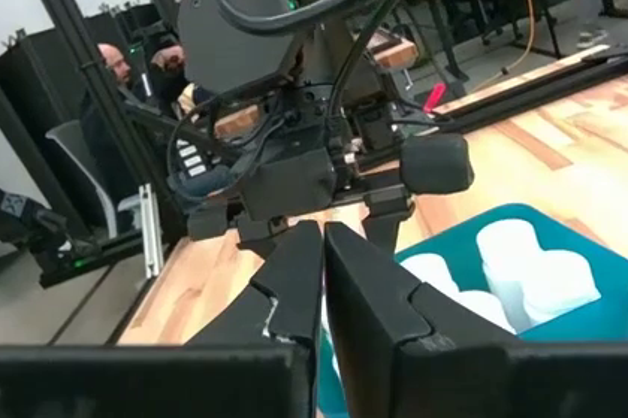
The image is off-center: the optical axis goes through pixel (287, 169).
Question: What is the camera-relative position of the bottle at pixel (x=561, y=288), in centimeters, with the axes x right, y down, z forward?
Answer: (14.7, 6.6, 25.6)

